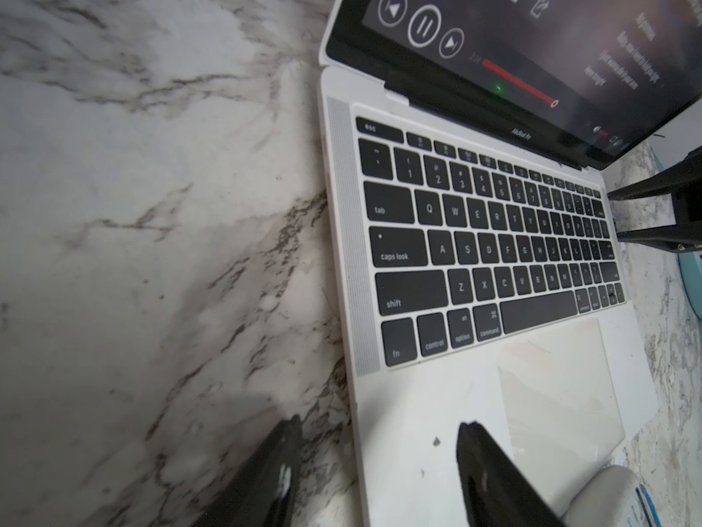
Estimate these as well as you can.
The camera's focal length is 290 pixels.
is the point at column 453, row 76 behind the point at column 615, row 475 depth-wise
No.
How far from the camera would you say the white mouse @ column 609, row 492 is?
Estimated at 6.0 inches.
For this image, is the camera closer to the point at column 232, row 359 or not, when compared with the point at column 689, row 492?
Yes.
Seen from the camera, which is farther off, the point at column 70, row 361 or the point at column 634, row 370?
The point at column 634, row 370 is the more distant one.
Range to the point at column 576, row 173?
I'd say 9.7 inches.
